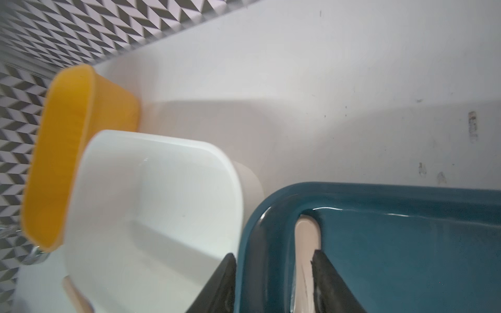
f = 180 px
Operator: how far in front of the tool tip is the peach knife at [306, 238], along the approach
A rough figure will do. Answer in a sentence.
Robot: The peach knife at [306, 238] lies ahead of the gripper tips, along the gripper axis, by 4 cm.
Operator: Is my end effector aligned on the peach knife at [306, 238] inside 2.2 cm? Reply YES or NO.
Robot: NO
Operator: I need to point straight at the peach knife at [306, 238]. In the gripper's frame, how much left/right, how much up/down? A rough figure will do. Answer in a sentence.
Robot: Aligning the claw with the peach knife at [306, 238] in gripper coordinates takes 4 cm to the right and 3 cm down.
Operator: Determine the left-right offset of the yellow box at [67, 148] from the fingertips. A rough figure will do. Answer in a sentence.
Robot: The TCP must translate sideways to align with the yellow box at [67, 148], by 36 cm to the left.
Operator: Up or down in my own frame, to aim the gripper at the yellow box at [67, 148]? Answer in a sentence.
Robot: In the gripper frame, pointing straight at the yellow box at [67, 148] requires the gripper to move down.
